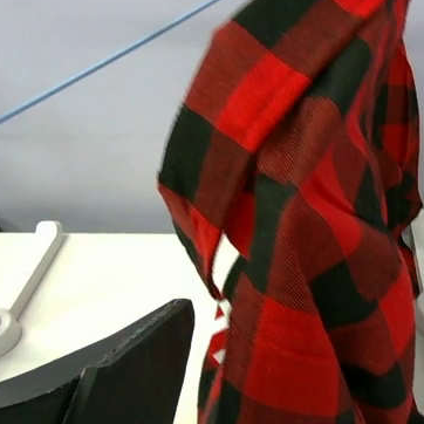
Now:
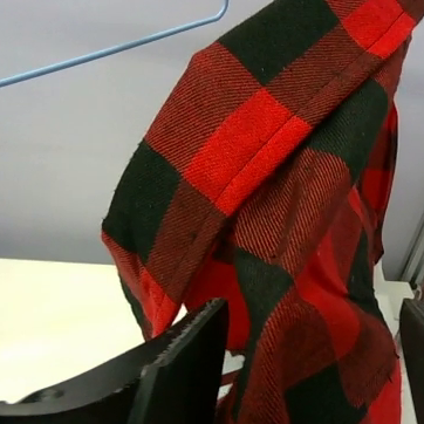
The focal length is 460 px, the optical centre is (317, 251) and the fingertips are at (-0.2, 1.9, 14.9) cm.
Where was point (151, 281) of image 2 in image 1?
[199, 216]
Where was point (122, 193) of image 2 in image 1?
[171, 149]
